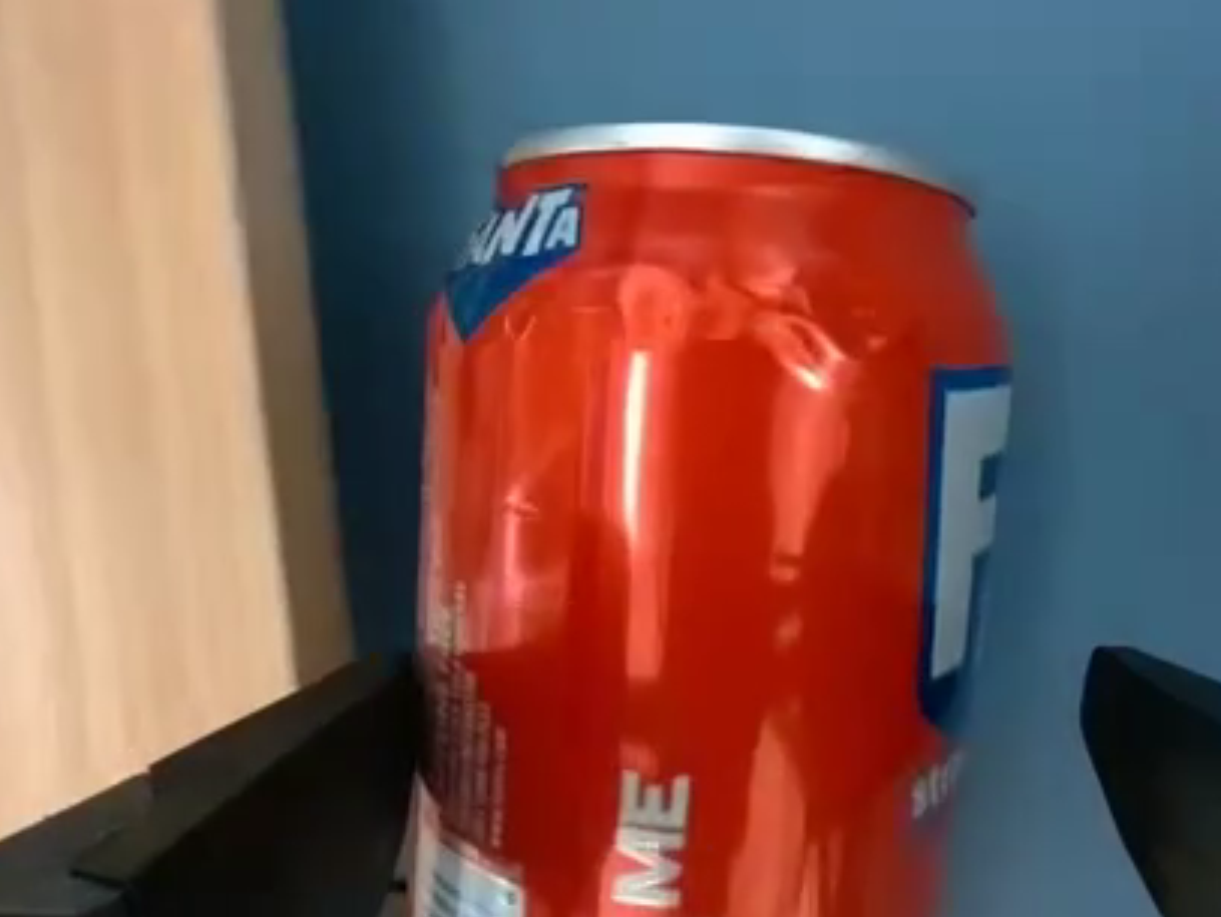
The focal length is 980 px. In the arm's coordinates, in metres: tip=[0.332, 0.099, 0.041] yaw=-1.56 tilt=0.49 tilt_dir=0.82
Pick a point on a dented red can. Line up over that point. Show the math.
Dented red can: at (705, 551)
Going straight down, the gripper lands at: (758, 700)
Offset right in the picture: about 0.005 m (measured parallel to the ground, though from here the point appears left of the landing spot)
Offset up in the picture: about 0.018 m
Picture right, in the arm's axes = (cos(yaw), sin(yaw)) = (cos(-1.56), sin(-1.56)) = (0.011, -1.000)
Picture up, in the arm's axes = (-sin(yaw), cos(yaw)) = (1.000, 0.011)
Move = offset right * picture right + offset up * picture up = 0.005 * (0.011, -1.000) + 0.018 * (1.000, 0.011) = (0.018, -0.005) m
Target = tip + move = (0.332, 0.099) + (0.018, -0.005) = (0.350, 0.094) m
Length of the move = sqrt(0.018^2 + (-0.005)^2) = 0.019 m
Lined up before the move (within 0.02 m)? 0.019 < 0.02, so yes
